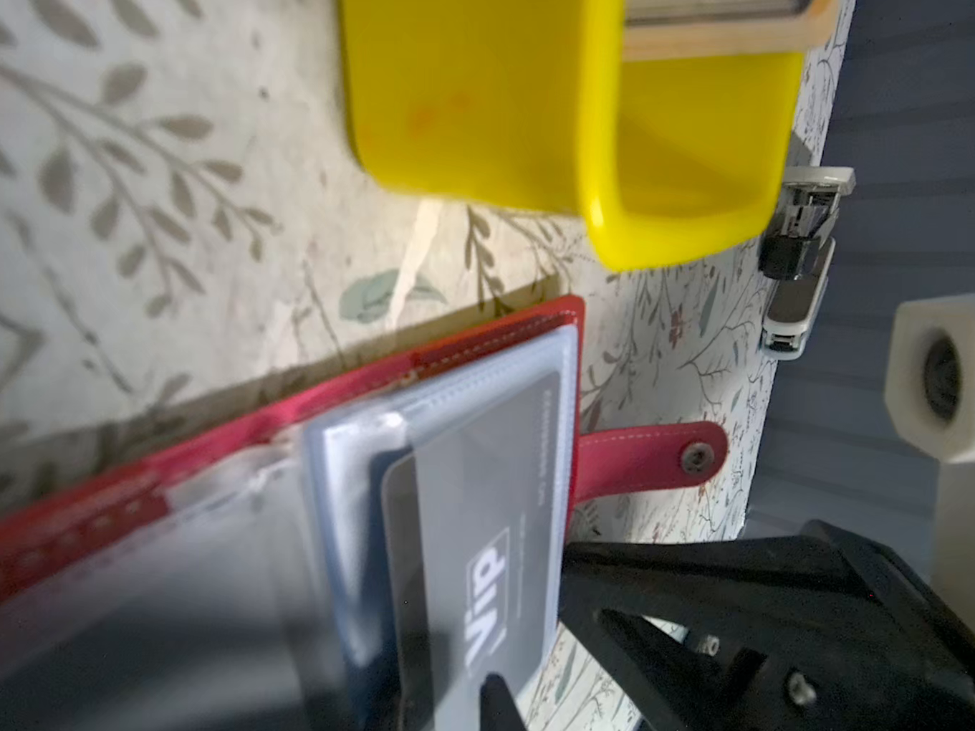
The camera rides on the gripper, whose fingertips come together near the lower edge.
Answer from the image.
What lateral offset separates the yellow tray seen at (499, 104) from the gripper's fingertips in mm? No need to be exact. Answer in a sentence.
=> It's 6 mm to the right.
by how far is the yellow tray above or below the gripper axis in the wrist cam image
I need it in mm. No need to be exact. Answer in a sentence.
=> Move 93 mm up.
